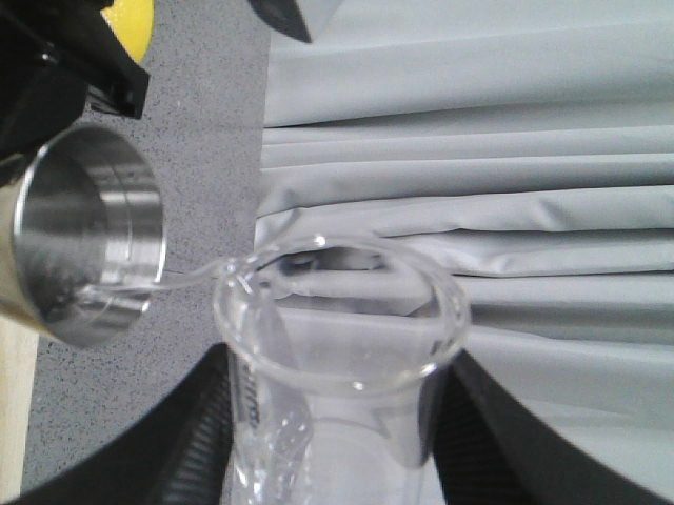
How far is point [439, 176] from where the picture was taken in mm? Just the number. 595
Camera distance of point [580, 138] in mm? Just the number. 565
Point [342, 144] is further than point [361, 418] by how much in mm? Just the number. 519
